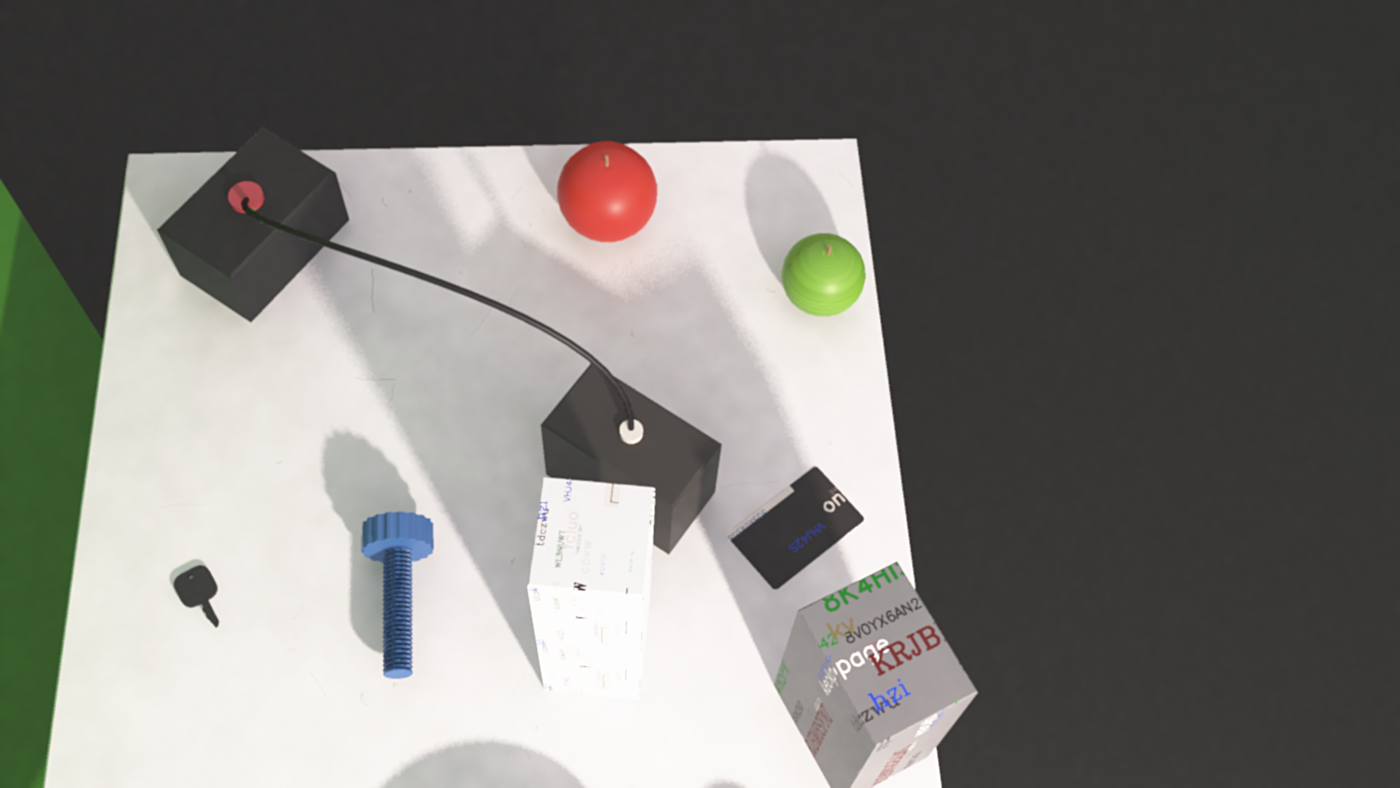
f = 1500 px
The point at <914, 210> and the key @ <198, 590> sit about 125.9 centimeters from each other.
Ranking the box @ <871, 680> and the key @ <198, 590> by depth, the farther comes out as the key.
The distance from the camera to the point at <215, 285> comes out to 109.4 centimeters.
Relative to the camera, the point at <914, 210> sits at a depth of 203.9 centimeters.
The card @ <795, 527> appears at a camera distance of 106.2 centimeters.
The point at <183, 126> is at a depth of 204.5 centimeters.
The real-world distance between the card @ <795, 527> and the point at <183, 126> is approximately 133.0 centimeters.
